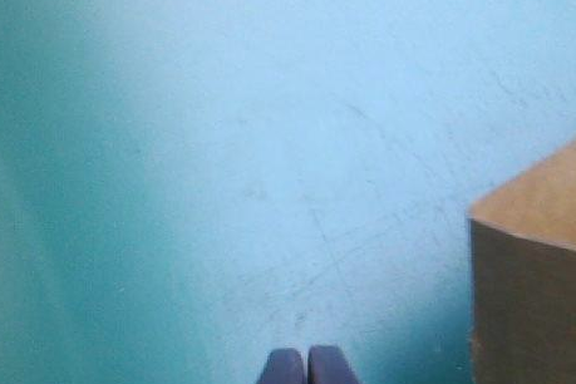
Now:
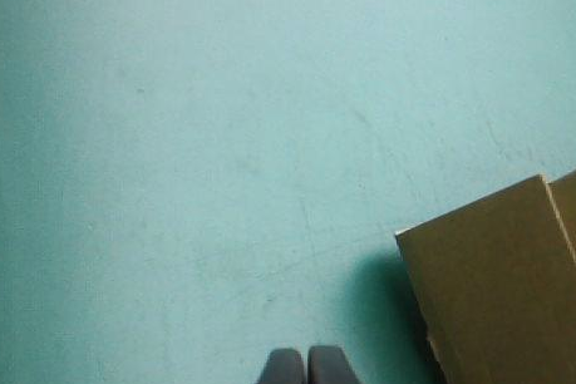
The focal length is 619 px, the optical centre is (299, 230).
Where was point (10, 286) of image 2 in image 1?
[63, 362]
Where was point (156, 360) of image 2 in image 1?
out of view
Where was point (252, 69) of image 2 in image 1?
[240, 94]
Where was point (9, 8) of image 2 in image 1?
[8, 106]
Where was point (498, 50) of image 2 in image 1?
out of view
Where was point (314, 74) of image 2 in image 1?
[302, 80]
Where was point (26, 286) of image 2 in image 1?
[77, 358]
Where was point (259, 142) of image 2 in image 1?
[260, 165]
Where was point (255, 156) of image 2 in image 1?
[259, 180]
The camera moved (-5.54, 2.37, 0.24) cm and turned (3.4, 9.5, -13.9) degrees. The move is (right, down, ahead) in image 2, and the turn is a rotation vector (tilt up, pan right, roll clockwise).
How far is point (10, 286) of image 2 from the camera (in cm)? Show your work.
Same point in image 1: (63, 362)
Lens distortion: small
Corrected for the turn = (63, 362) rotated by (-3.4, -9.5, 13.9) degrees = (-100, 334)
Disparity in x = -100 − 10 = -110 px
Pixels from centre = -100 − 299 = -399 px
Depth = (focal length × move right − pixels from centre × move ahead) ÷ disparity = (619 × (-5.54) − (-399) × 0.24) ÷ (-110) = (-3429.26 − (-95.76)) ÷ (-110) = -3333.5 ÷ (-110) = 30.3 cm
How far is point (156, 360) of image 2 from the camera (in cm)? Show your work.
Same point in image 1: out of view, so can't triangulate
Depth ≈ 31.2 cm
